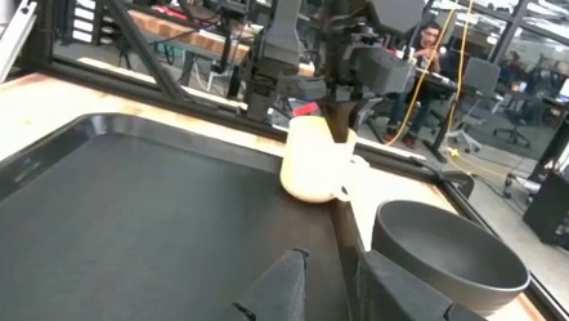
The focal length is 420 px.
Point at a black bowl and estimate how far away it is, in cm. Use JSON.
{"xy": [429, 241], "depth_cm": 46.7}
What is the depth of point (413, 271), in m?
0.351
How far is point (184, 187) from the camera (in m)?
0.485
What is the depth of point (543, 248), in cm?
309.5
